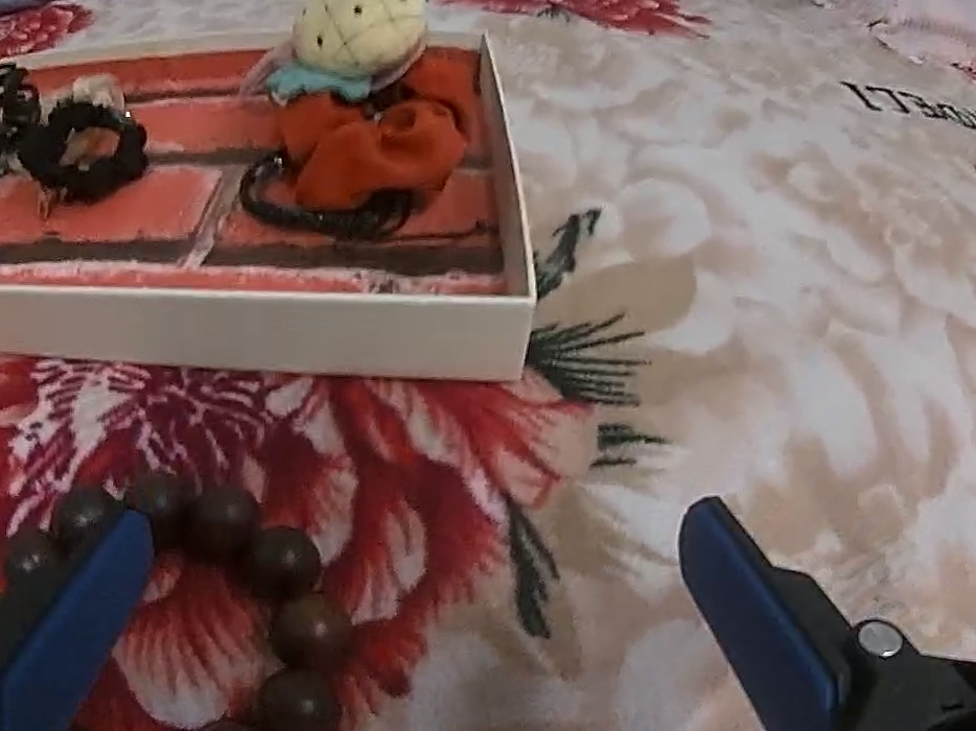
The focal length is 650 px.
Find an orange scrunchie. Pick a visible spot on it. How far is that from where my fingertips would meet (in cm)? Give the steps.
Where the fingertips would meet: pixel (418, 492), depth ≈ 12.9 cm
Orange scrunchie: pixel (349, 155), depth ≈ 22.8 cm
Ahead = object depth - fingertip depth = 22.8 - 12.9 = 9.9 cm
Right of the fingertips ≈ -2.4 cm
Down from the fingertips ≈ -9.4 cm
Straight-line distance = sqrt(ahead^2 + right^2 + down^2) = sqrt(9.9^2 + (-2.4)^2 + (-9.4)^2) = 13.9 cm
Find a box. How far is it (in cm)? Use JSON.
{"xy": [228, 296], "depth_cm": 17.7}
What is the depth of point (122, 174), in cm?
27.7
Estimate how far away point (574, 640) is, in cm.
13.7
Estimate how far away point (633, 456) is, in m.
0.177
